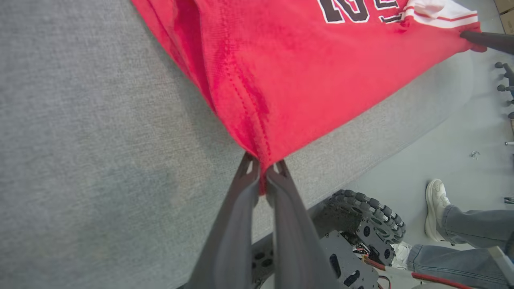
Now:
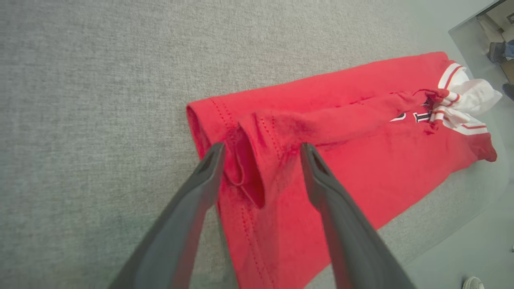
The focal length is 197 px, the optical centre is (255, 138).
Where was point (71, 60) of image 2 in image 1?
out of view
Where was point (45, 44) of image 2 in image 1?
out of view
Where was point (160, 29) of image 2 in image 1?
out of view
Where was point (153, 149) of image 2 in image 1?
[107, 87]
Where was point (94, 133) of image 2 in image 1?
[41, 78]
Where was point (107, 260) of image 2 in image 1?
[92, 191]
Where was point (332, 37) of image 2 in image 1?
out of view
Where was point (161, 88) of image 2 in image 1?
[99, 21]
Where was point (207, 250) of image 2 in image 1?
[183, 172]
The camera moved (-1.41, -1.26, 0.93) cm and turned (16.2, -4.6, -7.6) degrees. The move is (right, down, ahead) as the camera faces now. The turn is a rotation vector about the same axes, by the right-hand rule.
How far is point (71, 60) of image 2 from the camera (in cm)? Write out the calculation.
Same point in image 1: out of view, so can't triangulate
Depth ~ 10.1 cm
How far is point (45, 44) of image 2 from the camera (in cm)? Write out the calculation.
Same point in image 1: out of view, so can't triangulate
Depth ~ 9.8 cm
